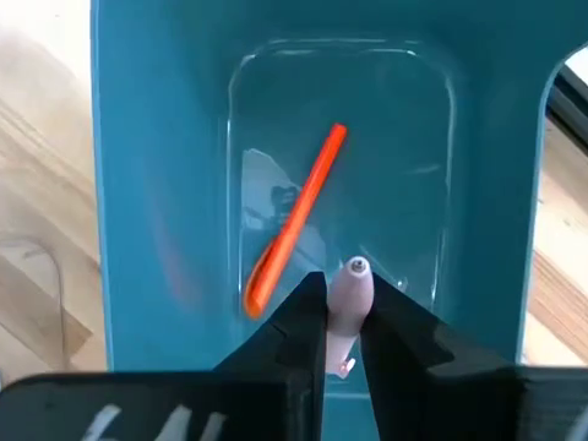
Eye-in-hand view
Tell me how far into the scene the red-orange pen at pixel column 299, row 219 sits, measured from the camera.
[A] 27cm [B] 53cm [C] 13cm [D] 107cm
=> A
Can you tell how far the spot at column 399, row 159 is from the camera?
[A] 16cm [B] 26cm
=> B
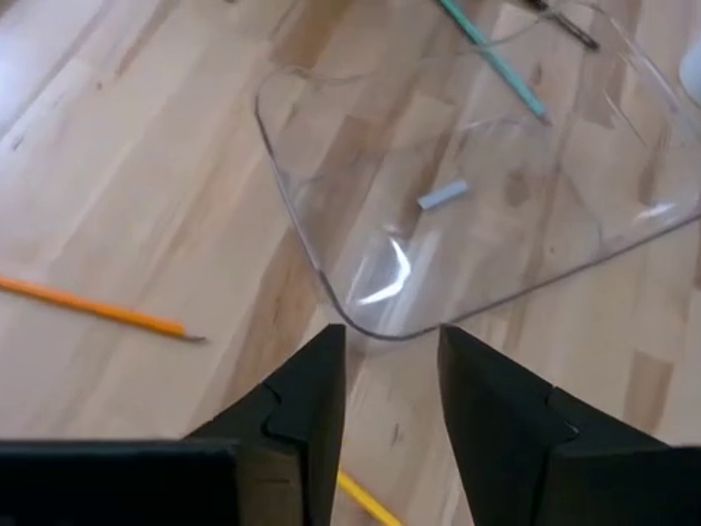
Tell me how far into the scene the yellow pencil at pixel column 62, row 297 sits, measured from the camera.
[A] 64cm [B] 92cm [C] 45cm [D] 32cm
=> D
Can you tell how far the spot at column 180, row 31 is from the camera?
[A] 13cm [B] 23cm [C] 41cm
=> C
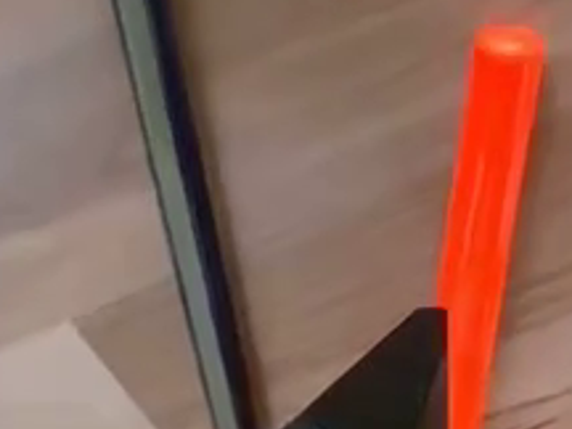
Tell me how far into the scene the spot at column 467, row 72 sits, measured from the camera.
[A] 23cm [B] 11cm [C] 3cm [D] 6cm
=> B
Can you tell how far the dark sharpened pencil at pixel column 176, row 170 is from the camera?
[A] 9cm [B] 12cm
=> B
